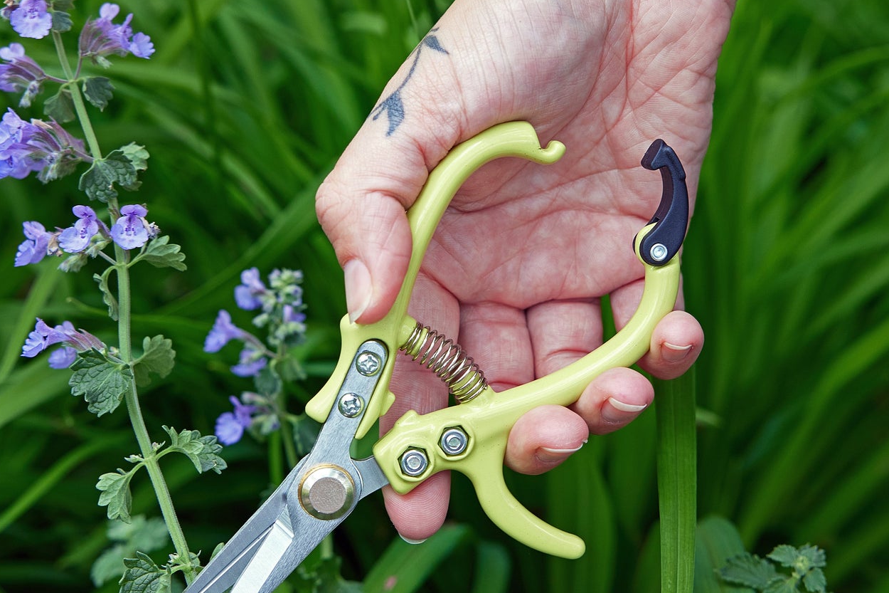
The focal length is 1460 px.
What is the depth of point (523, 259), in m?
0.40
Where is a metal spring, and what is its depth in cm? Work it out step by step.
Position in the image: (445, 362)
Edges: (411, 332), (480, 391)
Apparent size = √((480 − 411)² + (391 − 332)²) = 91 px
Actual size ≈ 2.2 cm
Distance = focal length × actual size / apparent size = 1460 × 2.2 / 91 = 35.3 cm
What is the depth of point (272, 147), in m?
0.48
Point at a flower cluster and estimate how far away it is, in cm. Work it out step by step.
Position in the image: (260, 352)
Edges: (235, 442), (277, 269)
Apparent size = √((277 − 235)² + (442 − 269)²) = 178 px
Actual size ≈ 4.4 cm
Distance = focal length × actual size / apparent size = 1460 × 4.4 / 178 = 36.1 cm
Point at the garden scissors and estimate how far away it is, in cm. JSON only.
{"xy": [434, 430], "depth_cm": 34.8}
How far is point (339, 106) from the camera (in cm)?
49.6
